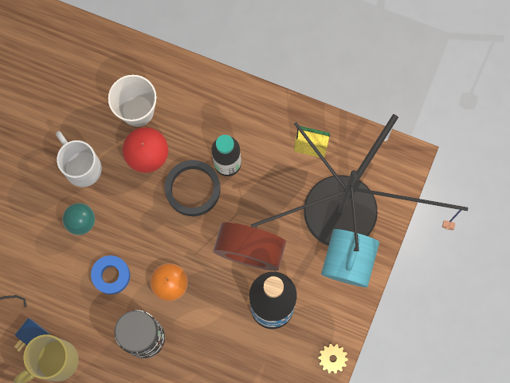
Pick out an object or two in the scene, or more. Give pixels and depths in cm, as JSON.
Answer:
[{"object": "mug", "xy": [49, 360], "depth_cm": 188.4}, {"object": "gear", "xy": [337, 354], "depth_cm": 187.1}]

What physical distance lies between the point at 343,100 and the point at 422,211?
0.366 metres

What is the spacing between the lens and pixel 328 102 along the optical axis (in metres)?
2.918

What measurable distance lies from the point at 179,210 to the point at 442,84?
4.056 ft

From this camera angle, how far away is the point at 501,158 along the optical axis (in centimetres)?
288.1

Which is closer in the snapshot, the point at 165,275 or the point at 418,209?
the point at 165,275

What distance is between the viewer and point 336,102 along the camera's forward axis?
2917mm

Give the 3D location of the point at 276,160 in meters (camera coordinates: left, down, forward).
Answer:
(-0.040, -0.056, 1.959)

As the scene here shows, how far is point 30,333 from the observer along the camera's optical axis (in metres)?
1.854

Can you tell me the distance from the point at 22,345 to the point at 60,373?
0.390ft

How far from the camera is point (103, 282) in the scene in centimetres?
189.7

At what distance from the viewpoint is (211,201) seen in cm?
192.0

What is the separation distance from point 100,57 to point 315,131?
0.452m

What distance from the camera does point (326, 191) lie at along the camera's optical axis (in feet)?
6.340

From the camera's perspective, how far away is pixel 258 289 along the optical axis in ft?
5.548

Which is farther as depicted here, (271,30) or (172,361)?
(271,30)

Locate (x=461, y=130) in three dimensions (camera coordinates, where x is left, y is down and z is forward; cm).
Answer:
(-55.4, -16.3, 289.8)
